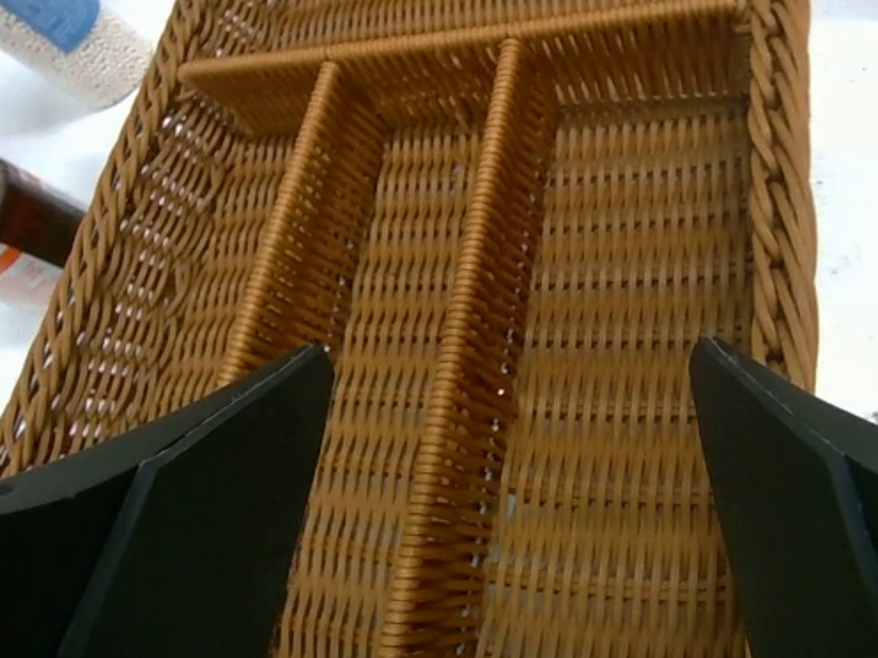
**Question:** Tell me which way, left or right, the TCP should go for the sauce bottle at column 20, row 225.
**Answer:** left

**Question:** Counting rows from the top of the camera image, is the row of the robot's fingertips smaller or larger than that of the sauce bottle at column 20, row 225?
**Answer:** larger

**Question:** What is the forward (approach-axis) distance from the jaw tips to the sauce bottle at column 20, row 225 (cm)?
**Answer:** 13.8

